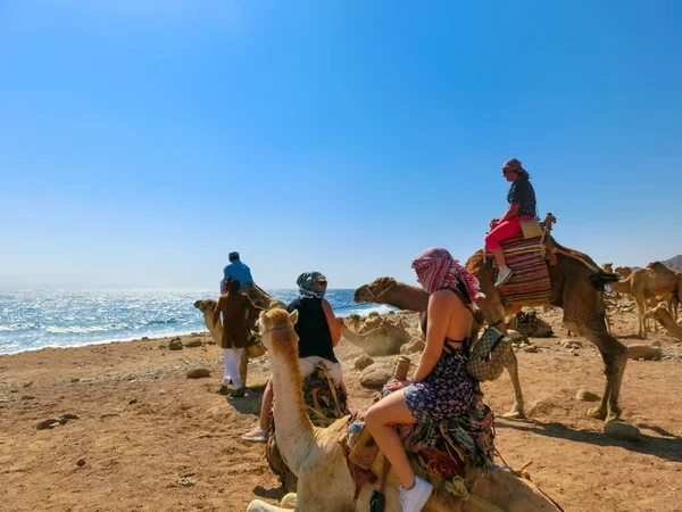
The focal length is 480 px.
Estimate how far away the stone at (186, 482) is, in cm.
552.3
